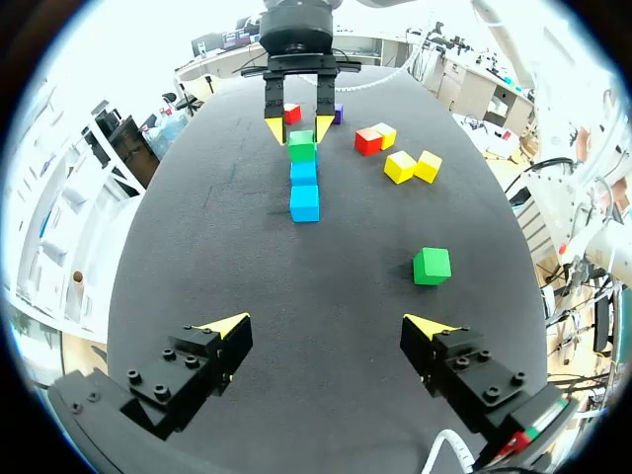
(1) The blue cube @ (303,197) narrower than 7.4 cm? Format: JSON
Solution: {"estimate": true}
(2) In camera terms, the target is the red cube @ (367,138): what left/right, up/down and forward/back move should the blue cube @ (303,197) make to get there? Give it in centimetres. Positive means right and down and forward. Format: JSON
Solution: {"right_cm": 8.5, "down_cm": -10.2, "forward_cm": 4.8}
